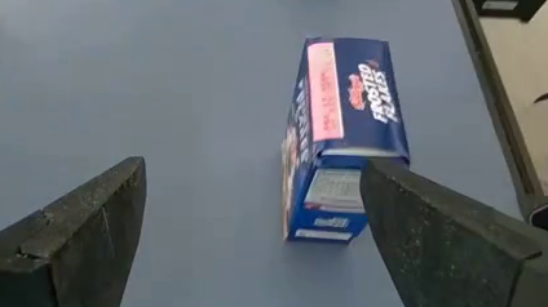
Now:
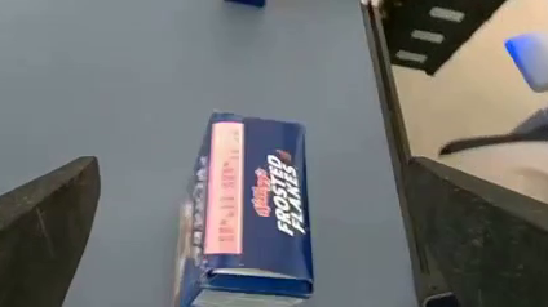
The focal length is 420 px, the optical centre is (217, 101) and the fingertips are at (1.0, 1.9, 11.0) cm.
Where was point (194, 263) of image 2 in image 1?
[304, 162]
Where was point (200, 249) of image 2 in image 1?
[309, 140]
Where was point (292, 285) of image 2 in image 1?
[392, 160]
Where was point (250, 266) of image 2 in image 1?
[352, 145]
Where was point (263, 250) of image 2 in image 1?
[362, 134]
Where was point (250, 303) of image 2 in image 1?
[356, 189]
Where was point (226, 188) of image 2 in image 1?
[326, 91]
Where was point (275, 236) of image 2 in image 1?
[372, 123]
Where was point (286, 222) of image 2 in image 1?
[380, 113]
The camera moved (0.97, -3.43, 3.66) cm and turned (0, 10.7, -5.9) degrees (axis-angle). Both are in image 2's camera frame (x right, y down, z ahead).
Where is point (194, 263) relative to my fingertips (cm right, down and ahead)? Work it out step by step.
Match in image 1: (304, 162)
Lens distortion: small
With the camera's turn undone = (304, 162) rotated by (0, -10.7, 5.9) degrees = (218, 165)
Parallax in y = 165 - 263 = -98 px
Pixels from centre = 165 - 101 = 64 px
Depth = (focal length * move down - pixels from centre * move ahead) / parallax = (420 * (-3.43) - 64 * 3.66) / (-98) = (-1440.6 - 234.24) / (-98) = -1674.84 / (-98) = 17.1 cm
Right of the camera = (x - centre x) * depth / focal length = (194 - 217) * 17.1 / 420 = -0.9 cm
Down from the camera = (y - centre y) * depth / focal length = (263 - 101) * 17.1 / 420 = 6.6 cm
From the fingertips = (right, down, depth) - fingertips = (-0.9, 6.6, 17.1) - (1.0, 1.9, 11.0) = (-1.9, 4.7, 6.1) cm
Between the fingers? no
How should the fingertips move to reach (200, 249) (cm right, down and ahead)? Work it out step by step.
Match in image 1: (309, 140)
Lens distortion: small
With the camera's turn undone = (309, 140) rotated by (0, -10.7, 5.9) degrees = (225, 144)
Parallax in y = 144 - 249 = -105 px
Pixels from centre = 144 - 101 = 43 px
Depth = (focal length * move down - pixels from centre * move ahead) / parallax = (420 * (-3.43) - 43 * 3.66) / (-105) = (-1440.6 - 157.38) / (-105) = -1597.98 / (-105) = 15.2 cm
Right of the camera = (x - centre x) * depth / focal length = (200 - 217) * 15.2 / 420 = -0.6 cm
Down from the camera = (y - centre y) * depth / focal length = (249 - 101) * 15.2 / 420 = 5.4 cm
From the fingertips = (right, down, depth) - fingertips = (-0.6, 5.4, 15.2) - (1.0, 1.9, 11.0) = (-1.6, 3.5, 4.2) cm
Between the fingers? no
